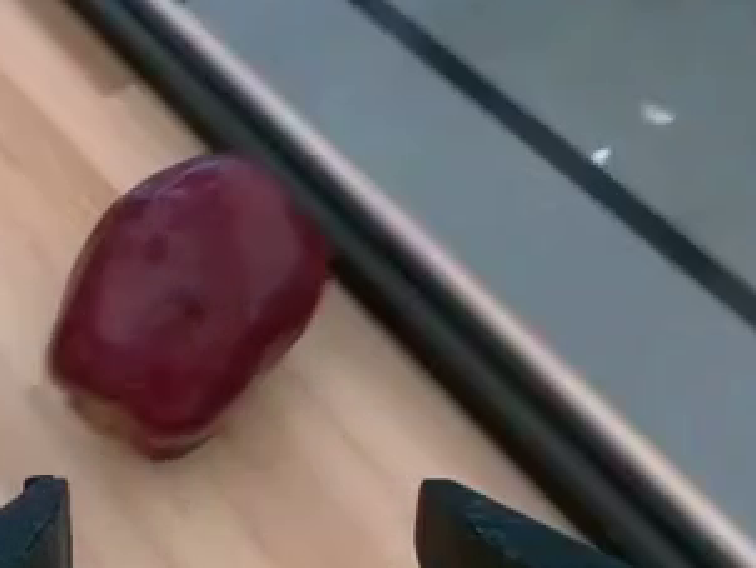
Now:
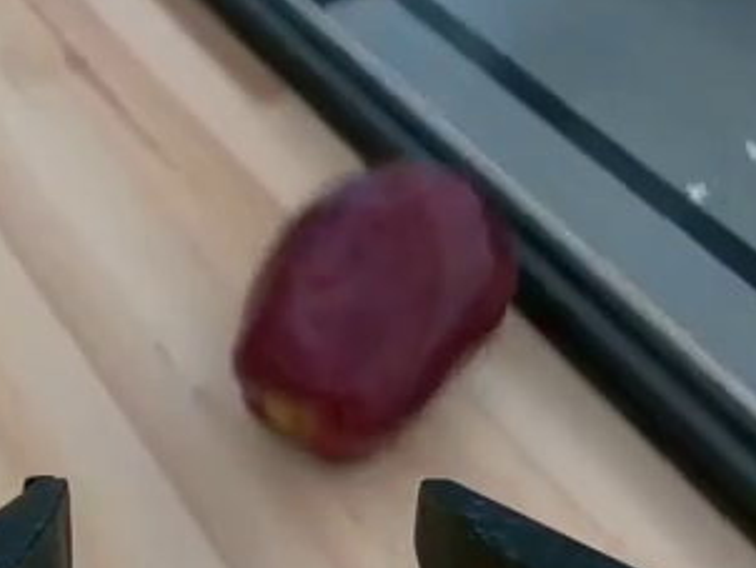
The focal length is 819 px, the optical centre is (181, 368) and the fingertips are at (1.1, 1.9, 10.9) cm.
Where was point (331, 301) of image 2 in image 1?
[138, 297]
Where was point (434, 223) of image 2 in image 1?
[236, 219]
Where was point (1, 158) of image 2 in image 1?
out of view
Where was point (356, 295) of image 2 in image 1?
[163, 290]
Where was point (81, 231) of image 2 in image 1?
out of view
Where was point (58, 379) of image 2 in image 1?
out of view
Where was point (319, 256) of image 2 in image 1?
[125, 252]
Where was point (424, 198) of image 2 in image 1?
[225, 195]
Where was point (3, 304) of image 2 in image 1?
out of view
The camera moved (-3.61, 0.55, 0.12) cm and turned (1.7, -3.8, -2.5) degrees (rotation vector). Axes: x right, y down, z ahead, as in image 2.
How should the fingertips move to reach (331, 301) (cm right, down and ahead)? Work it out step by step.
In image 1: (138, 297)
Lens distortion: small
Corrected for the turn = (138, 297) rotated by (-1.7, 3.8, 2.5) degrees = (195, 321)
Disparity in x = 195 - 331 = -136 px
Pixels from centre = 195 - 181 = 14 px
Depth = (focal length * move right - pixels from centre * move ahead) / disparity = (819 * (-3.61) - 14 * 0.12) / (-136) = (-2956.59 - 1.68) / (-136) = -2958.27 / (-136) = 21.8 cm
Right of the camera = (x - centre x) * depth / focal length = (331 - 181) * 21.8 / 819 = 4.0 cm
Down from the camera = (y - centre y) * depth / focal length = (301 - 368) * 21.8 / 819 = -1.8 cm
Offset = (right, down, depth) - fingertips = (4.0, -1.8, 21.8) - (1.1, 1.9, 10.9) = (2.9, -3.7, 10.9) cm
Between the fingers? no
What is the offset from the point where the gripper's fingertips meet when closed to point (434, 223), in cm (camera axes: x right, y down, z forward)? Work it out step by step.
In image 1: (236, 219)
Lens distortion: small
Corrected for the turn = (236, 219) rotated by (-1.7, 3.8, 2.5) degrees = (296, 247)
Disparity in x = 296 - 434 = -138 px
Pixels from centre = 296 - 181 = 115 px
Depth = (focal length * move right - pixels from centre * move ahead) / disparity = (819 * (-3.61) - 115 * 0.12) / (-138) = (-2956.59 - 13.8) / (-138) = -2970.39 / (-138) = 21.5 cm
Right of the camera = (x - centre x) * depth / focal length = (434 - 181) * 21.5 / 819 = 6.6 cm
Down from the camera = (y - centre y) * depth / focal length = (223 - 368) * 21.5 / 819 = -3.8 cm
Offset = (right, down, depth) - fingertips = (6.6, -3.8, 21.5) - (1.1, 1.9, 10.9) = (5.5, -5.7, 10.6) cm
Between the fingers? no
